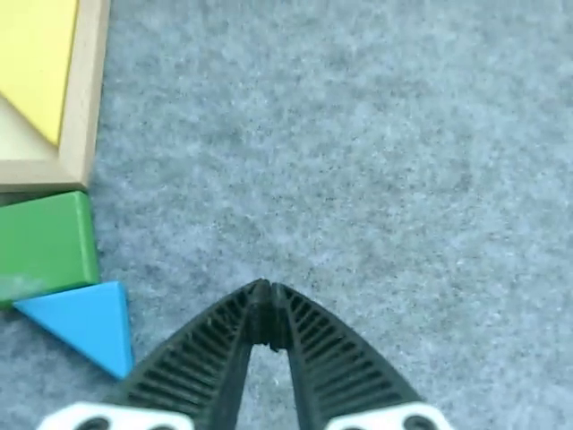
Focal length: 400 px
Q1. What's the distance from my viewpoint to point [555, 173]? A rough figure will do.
A1. around 17 cm

Q2. What depth does the camera see point [42, 97] at? A rough figure will do.
A2. around 16 cm

Q3. Need the farther of point [75, 229] and point [121, 117] from the camera.
A3. point [121, 117]

Q4. Okay, point [483, 68] versus point [167, 361]: which one's closer to the camera?
A4. point [167, 361]

Q5. How far does the camera sit from point [369, 221]? A rough figure will do.
A5. around 16 cm

